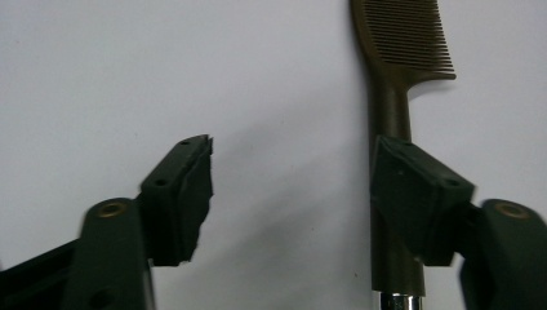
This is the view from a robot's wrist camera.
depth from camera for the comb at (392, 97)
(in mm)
Estimated at 139 mm.
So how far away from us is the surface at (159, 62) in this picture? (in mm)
The depth is 166 mm.
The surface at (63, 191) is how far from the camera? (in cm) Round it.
Roughly 14 cm from the viewpoint.
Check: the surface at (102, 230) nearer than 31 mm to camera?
No
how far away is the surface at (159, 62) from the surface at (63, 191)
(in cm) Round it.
About 9 cm apart.
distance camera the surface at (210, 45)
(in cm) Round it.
Approximately 17 cm.
